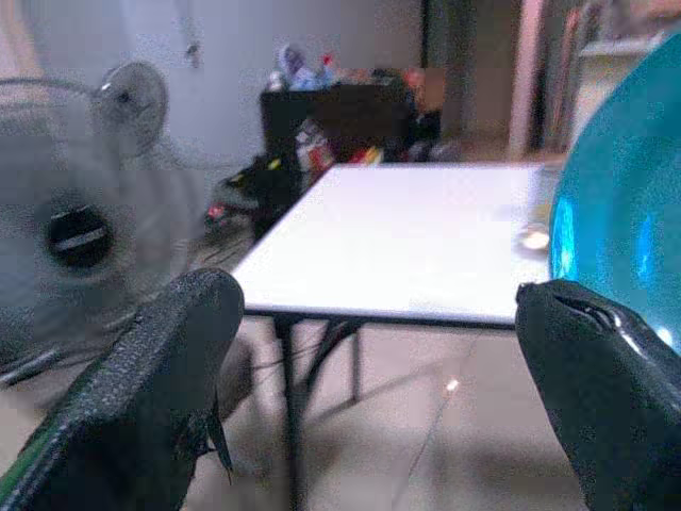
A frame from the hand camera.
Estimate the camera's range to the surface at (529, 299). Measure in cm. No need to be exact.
About 9cm.
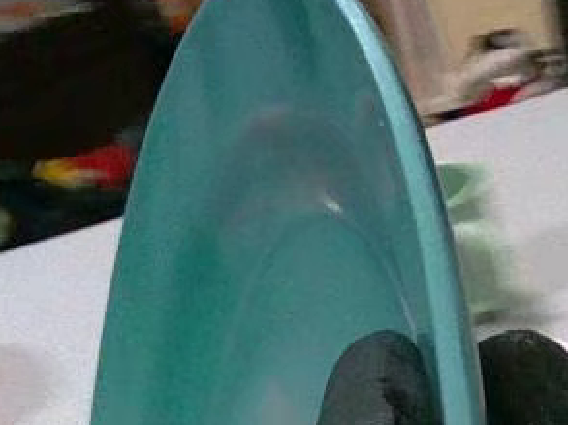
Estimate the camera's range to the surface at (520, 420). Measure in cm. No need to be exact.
About 7cm.
